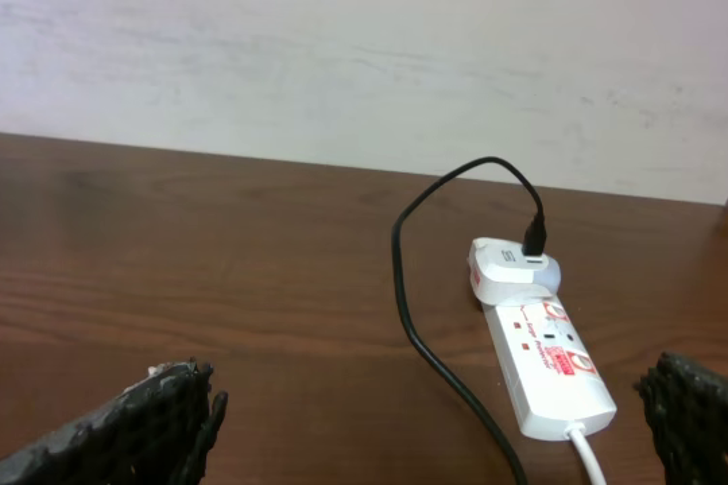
I need to know whether the white adapter at column 556, row 388 is less than 0.14 m from the hand's fingertips. Answer yes or no. Answer: no
